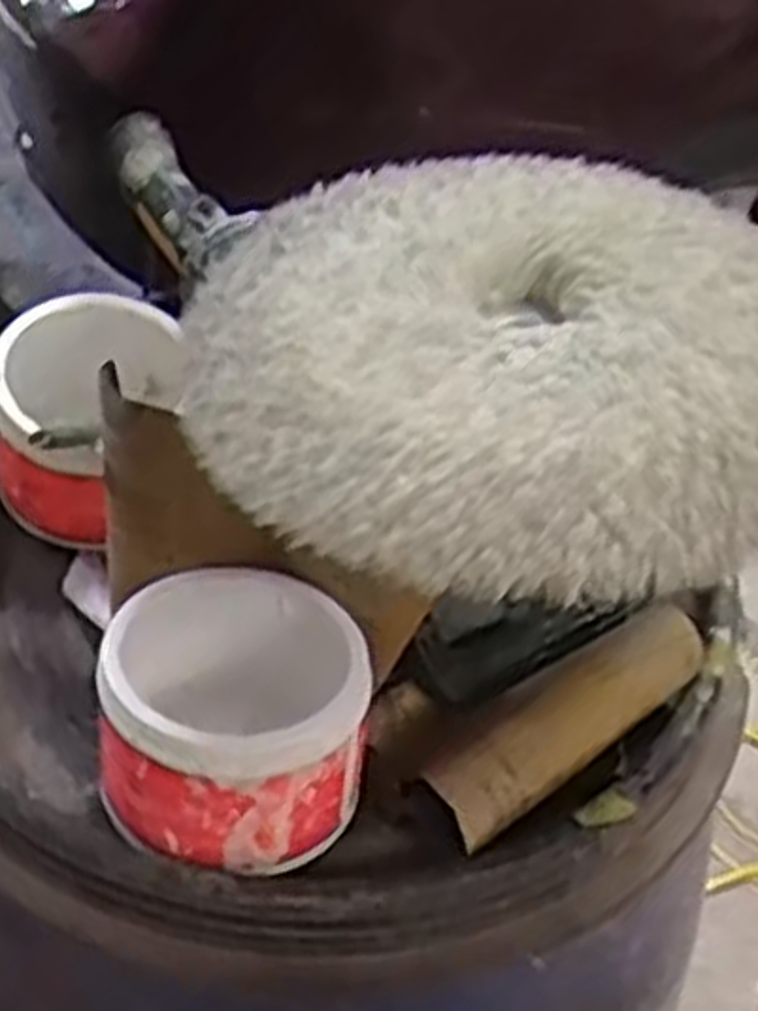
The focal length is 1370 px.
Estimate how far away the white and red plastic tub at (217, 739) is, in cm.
56.6
